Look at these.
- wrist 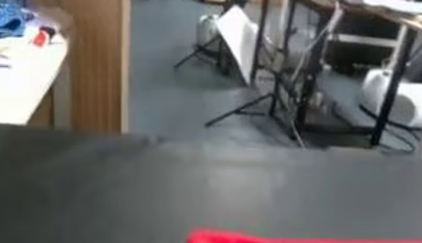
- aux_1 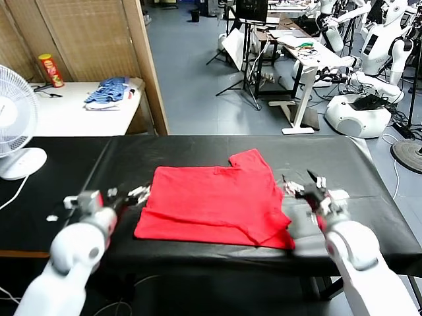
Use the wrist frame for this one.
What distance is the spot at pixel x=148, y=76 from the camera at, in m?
3.171 m.
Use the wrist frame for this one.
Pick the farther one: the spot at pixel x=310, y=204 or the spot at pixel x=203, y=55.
The spot at pixel x=203, y=55.
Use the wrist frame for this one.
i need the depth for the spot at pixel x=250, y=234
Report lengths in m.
0.440 m.
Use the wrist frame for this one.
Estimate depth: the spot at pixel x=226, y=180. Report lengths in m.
0.527 m.
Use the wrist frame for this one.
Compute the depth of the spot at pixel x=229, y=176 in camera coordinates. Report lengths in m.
0.538 m.
